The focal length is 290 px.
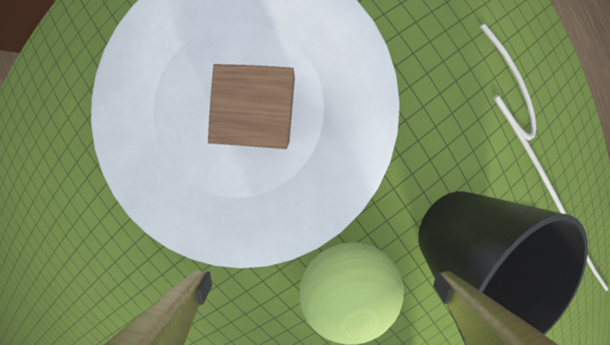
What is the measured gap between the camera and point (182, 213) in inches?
7.16

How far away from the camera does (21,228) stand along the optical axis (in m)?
0.20

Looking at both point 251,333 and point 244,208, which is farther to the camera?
point 251,333

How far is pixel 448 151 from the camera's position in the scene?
0.19 m

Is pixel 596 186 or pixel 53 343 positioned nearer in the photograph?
pixel 596 186

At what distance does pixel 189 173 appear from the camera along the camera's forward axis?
18.5 cm

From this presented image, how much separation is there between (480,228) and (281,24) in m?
0.16

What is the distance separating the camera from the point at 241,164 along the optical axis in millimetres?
184

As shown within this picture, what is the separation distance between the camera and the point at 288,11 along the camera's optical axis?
16.1cm

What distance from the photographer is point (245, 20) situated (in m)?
0.17

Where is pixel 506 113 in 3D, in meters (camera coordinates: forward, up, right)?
(0.179, 0.045, 0.152)

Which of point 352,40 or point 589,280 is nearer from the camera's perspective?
point 352,40

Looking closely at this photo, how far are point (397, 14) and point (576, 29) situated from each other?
63.35 inches

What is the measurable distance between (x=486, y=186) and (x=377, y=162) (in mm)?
102

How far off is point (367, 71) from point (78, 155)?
22.7cm

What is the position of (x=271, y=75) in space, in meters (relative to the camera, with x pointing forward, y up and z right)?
(0.135, 0.047, -0.016)

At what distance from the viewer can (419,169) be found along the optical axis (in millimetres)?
191

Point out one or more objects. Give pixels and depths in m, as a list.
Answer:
- plate (235, 182): 0.186 m
- cup (488, 237): 0.115 m
- block (251, 106): 0.138 m
- ball (351, 293): 0.142 m
